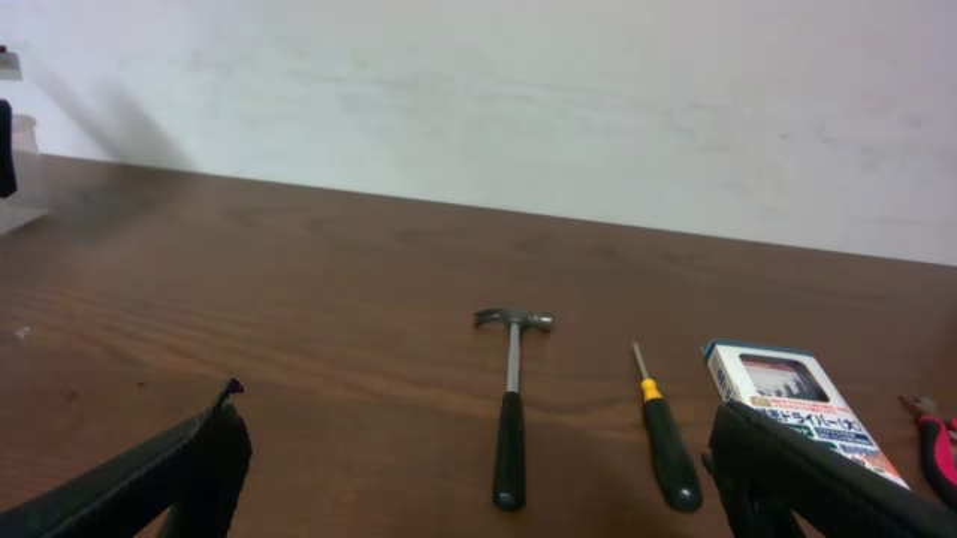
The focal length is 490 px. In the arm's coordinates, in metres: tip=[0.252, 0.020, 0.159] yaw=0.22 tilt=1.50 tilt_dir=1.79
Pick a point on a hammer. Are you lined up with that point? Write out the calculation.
Hammer: at (519, 320)
Spot straight below the gripper: below the image
Error right in the image ≈ 0.043 m
Error up in the image ≈ 0.272 m
Image right, in the arm's axes = (cos(yaw), sin(yaw)) = (cos(0.22), sin(0.22)) = (0.976, 0.218)
Image up, in the arm's axes = (-sin(yaw), cos(yaw)) = (-0.218, 0.976)
Move = error right · image right + error up · image up = 0.043 · (0.976, 0.218) + 0.272 · (-0.218, 0.976) = (-0.017, 0.275) m
New position = tip + move = (0.252, 0.020) + (-0.017, 0.275) = (0.235, 0.295) m
Length of the move = √((-0.017)² + 0.275²) = 0.276 m
Lined up (within 0.02 m)? 0.276 ≥ 0.02, so no
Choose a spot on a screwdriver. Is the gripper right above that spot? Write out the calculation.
Screwdriver: at (676, 472)
Spot straight below the gripper: below the image
Error right in the image ≈ 0.125 m
Error up in the image ≈ 0.125 m
Image right, in the arm's axes = (cos(yaw), sin(yaw)) = (cos(0.22), sin(0.22)) = (0.976, 0.218)
Image up, in the arm's axes = (-sin(yaw), cos(yaw)) = (-0.218, 0.976)
Move = error right · image right + error up · image up = 0.125 · (0.976, 0.218) + 0.125 · (-0.218, 0.976) = (0.095, 0.149) m
New position = tip + move = (0.252, 0.020) + (0.095, 0.149) = (0.347, 0.169) m
Length of the move = √(0.095² + 0.149²) = 0.177 m
Lined up (within 0.02 m)? 0.177 ≥ 0.02, so no
